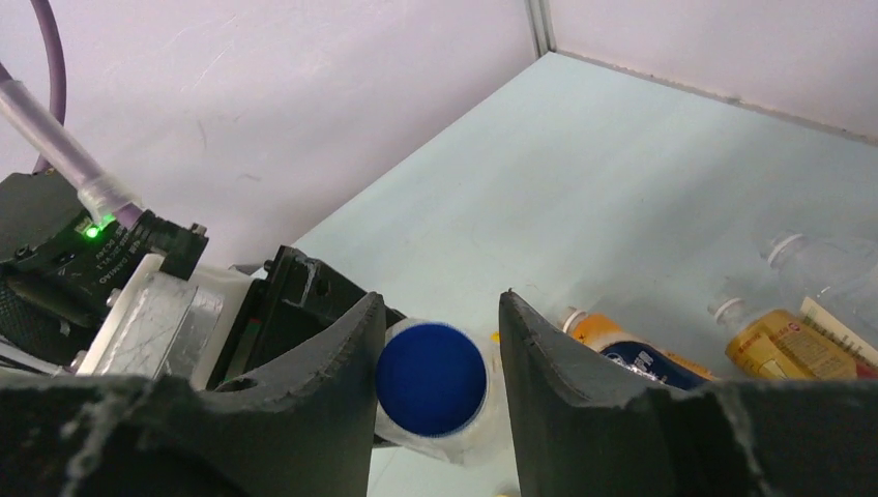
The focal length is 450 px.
you're the gripper. is the blue cap @ (x=430, y=380) less than 0.08 m from your fingertips? Answer yes or no.
Answer:
yes
